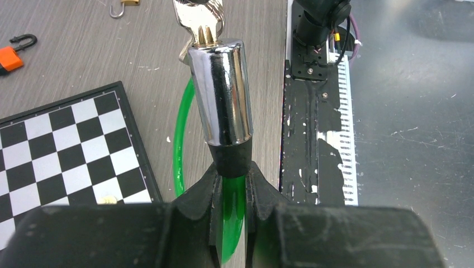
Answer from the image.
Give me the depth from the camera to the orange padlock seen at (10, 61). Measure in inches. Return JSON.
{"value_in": 16.4}

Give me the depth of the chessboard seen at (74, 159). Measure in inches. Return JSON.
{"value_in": 14.3}

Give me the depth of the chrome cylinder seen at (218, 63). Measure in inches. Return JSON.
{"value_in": 3.4}

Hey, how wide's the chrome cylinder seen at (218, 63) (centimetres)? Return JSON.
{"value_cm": 2.1}

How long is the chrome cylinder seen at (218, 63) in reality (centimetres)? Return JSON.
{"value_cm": 4.1}

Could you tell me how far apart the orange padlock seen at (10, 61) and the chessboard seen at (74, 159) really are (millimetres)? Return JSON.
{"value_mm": 226}

